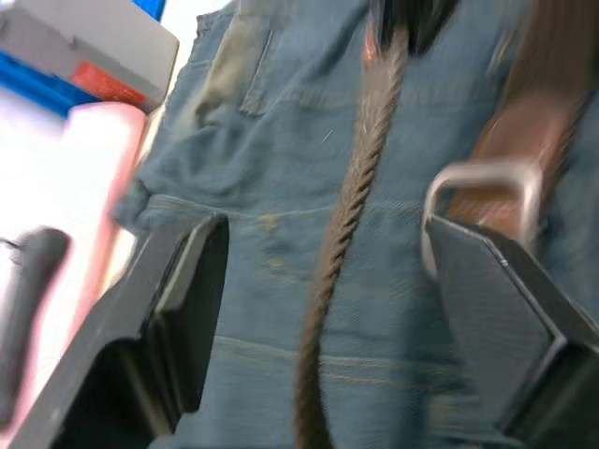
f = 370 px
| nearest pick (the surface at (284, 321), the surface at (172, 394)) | the surface at (172, 394) |
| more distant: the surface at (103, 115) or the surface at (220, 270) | the surface at (103, 115) |
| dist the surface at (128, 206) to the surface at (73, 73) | 8 in |
